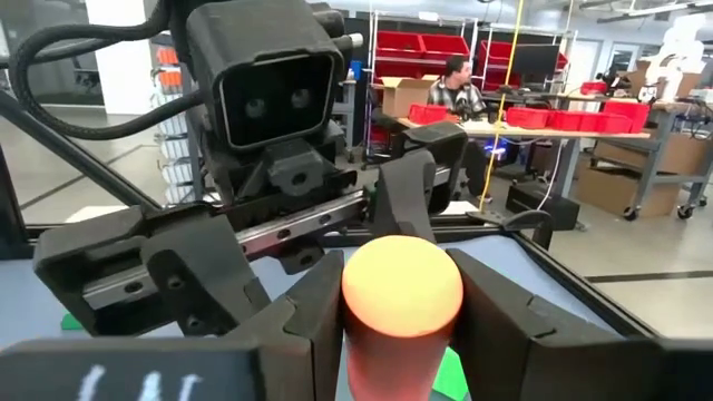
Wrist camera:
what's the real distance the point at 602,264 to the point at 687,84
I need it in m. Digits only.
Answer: 1.65
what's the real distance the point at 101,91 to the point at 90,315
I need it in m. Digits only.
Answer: 5.43
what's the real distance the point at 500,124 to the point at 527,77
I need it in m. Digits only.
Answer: 1.43
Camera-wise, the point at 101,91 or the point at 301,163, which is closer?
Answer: point at 301,163
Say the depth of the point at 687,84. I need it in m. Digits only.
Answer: 2.69
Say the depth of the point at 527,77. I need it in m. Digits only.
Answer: 3.57
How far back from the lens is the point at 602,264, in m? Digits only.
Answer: 2.27
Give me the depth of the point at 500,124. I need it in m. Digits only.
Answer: 2.53
